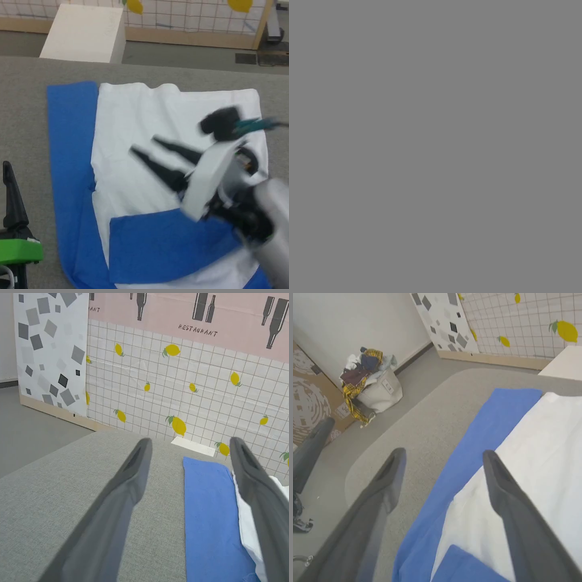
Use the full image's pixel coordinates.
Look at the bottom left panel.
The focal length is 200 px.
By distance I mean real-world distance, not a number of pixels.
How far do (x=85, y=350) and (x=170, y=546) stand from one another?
1.135 meters

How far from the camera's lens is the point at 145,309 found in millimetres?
905

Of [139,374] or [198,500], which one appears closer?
[198,500]

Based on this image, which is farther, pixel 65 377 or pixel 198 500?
pixel 65 377

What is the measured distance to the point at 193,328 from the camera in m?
0.836

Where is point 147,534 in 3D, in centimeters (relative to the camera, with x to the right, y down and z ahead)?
(0.5, 13.1, 27.4)

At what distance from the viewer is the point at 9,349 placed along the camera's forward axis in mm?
1771

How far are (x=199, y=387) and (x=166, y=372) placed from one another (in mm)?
181

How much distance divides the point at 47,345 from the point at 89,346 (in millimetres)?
306

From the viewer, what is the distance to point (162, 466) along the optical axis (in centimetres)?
42.6

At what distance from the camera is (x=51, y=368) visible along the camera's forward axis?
4.279 feet

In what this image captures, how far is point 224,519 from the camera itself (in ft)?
0.977

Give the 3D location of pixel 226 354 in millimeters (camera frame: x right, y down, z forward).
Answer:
(358, -370, 811)

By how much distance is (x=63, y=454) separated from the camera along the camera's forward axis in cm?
44.3

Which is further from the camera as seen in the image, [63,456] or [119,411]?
[119,411]

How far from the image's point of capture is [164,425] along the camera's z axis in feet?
3.577

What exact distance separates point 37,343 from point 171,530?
1.389m
